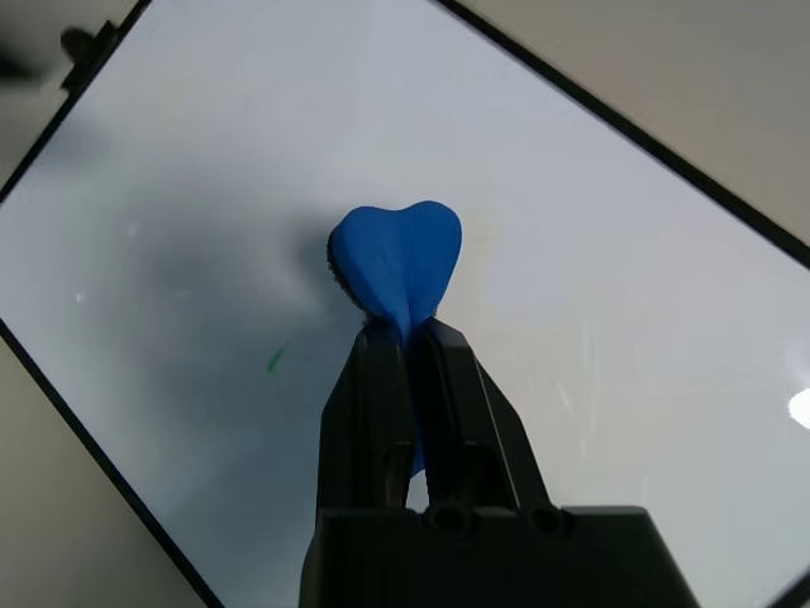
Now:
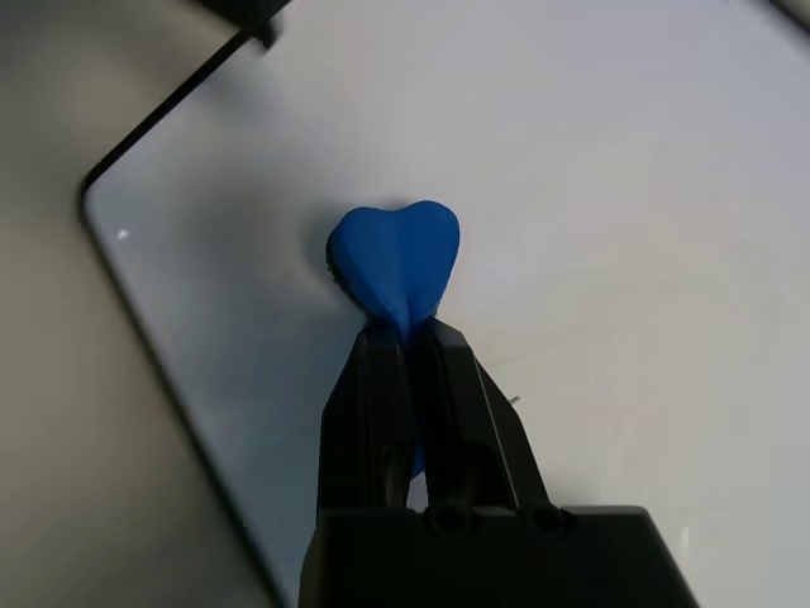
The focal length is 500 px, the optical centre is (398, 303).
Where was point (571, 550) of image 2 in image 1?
on the gripper
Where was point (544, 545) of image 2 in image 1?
on the gripper
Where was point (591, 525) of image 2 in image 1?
on the gripper
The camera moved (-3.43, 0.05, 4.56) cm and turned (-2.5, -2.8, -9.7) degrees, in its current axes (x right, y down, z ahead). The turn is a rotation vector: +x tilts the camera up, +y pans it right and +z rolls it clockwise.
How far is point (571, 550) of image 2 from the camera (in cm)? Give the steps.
Match in image 1: it moves with the camera, so can't triangulate
Depth by eye ~ 6.4 cm
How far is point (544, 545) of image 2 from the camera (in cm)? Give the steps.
Match in image 1: it moves with the camera, so can't triangulate
Depth by eye ~ 6.5 cm
